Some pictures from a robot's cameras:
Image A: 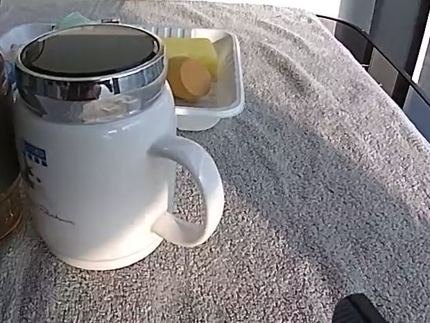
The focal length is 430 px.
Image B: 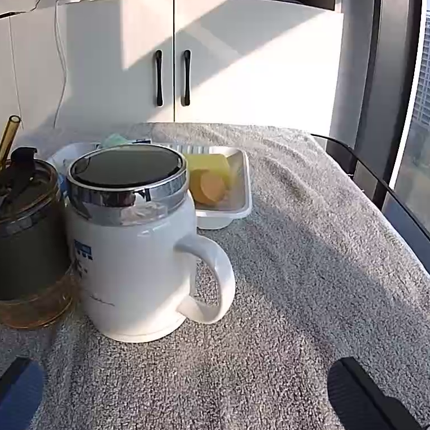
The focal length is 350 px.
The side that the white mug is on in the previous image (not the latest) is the left.
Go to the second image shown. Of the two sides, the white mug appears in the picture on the left.
